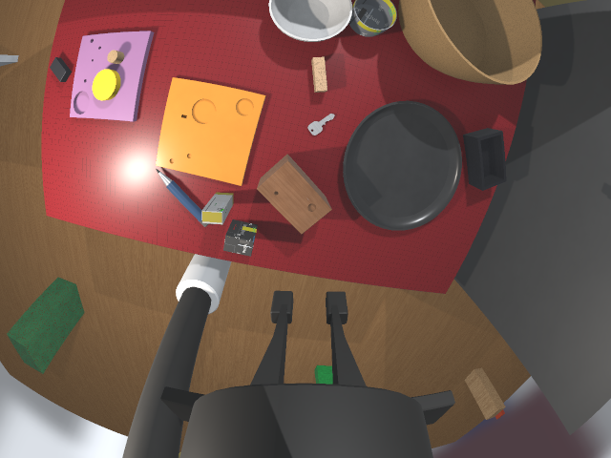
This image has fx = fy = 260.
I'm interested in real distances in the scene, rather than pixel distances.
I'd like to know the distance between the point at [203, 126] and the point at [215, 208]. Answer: 5.1 inches.
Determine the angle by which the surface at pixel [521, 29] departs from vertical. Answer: 4 deg.
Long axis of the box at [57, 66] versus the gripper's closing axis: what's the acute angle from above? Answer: 50 deg.
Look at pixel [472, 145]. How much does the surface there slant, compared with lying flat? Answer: 90 deg.
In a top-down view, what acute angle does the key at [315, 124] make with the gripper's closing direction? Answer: 37 deg.
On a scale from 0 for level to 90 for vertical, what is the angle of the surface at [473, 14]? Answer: 1 deg.
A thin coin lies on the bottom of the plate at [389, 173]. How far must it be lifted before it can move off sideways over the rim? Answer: 0.6 inches.
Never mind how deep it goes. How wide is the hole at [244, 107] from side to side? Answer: 1.1 inches.
